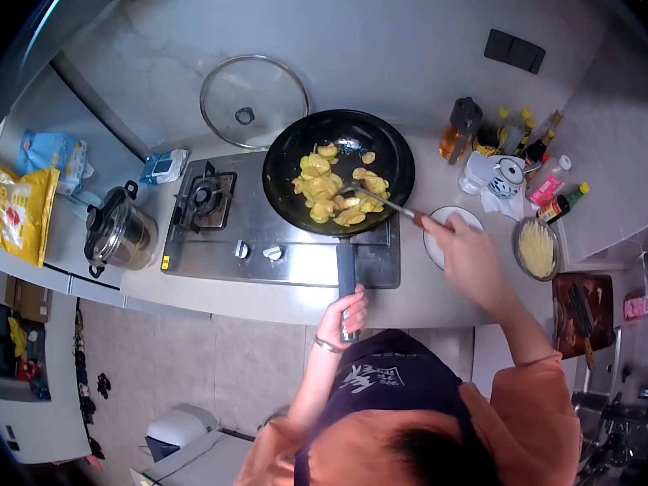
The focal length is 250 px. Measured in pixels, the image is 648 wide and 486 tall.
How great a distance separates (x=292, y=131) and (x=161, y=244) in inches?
22.25

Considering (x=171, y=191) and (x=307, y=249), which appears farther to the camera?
(x=171, y=191)

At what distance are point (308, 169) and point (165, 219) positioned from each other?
1.808 feet

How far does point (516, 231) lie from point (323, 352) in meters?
0.63

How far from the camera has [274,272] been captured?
61.9cm

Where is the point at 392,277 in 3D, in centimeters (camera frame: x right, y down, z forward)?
(16.5, 8.2, 57.8)

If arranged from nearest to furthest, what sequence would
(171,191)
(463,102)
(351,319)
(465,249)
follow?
(465,249), (351,319), (463,102), (171,191)

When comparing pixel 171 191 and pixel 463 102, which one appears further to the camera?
pixel 171 191

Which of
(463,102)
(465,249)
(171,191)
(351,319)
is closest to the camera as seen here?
(465,249)

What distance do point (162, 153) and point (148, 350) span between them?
155.2 centimetres

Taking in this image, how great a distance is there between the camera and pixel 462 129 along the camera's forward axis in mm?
540

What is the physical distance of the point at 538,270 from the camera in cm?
49.8

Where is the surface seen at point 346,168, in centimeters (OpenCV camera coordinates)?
(5.7, -19.0, 61.8)

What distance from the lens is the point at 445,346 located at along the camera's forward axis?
1.39 metres

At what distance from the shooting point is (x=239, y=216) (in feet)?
2.28

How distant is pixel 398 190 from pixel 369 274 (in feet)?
0.68

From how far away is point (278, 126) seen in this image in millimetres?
792

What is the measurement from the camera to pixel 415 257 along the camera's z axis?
0.60 meters

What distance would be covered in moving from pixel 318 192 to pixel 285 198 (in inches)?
3.12

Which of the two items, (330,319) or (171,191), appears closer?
(330,319)

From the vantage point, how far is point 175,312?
1.51 meters

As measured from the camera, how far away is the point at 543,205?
552mm

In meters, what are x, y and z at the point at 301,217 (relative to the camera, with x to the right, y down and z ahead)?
(-0.051, -0.058, 0.556)
